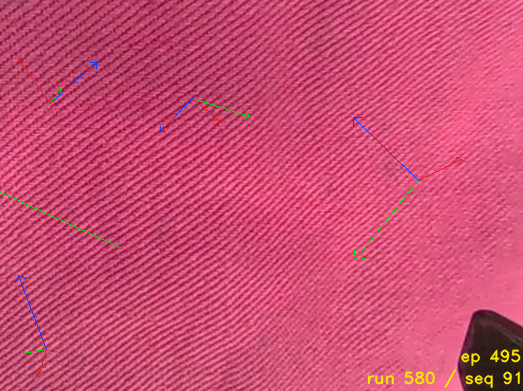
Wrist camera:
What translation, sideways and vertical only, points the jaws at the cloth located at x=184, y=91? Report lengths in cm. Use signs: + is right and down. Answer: -0.1, -3.7
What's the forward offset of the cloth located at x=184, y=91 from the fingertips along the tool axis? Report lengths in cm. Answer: 2.4
